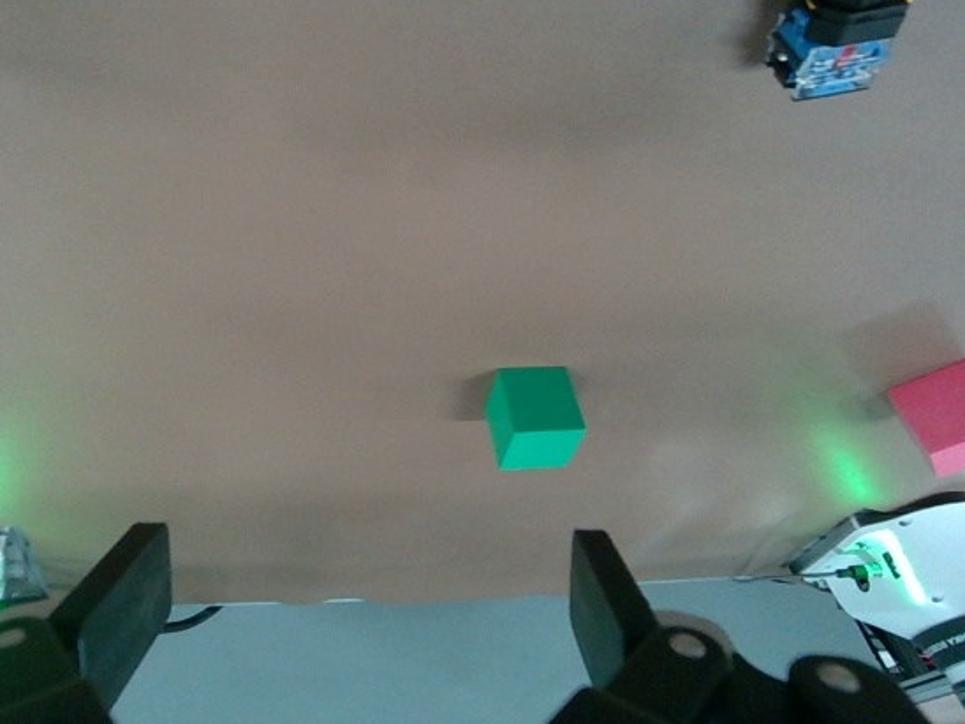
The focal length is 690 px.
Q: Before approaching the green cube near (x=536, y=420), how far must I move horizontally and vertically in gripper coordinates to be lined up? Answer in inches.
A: right 3.5 in / down 1.3 in
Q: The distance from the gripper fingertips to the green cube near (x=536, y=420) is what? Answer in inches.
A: 11.2 in
